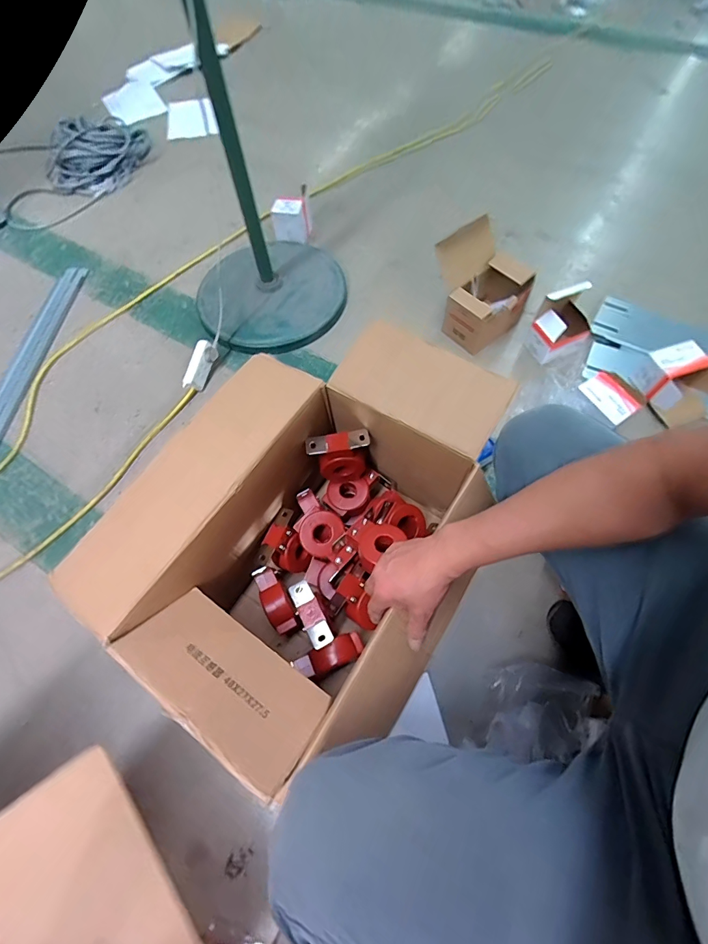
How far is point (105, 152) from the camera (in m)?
1.353
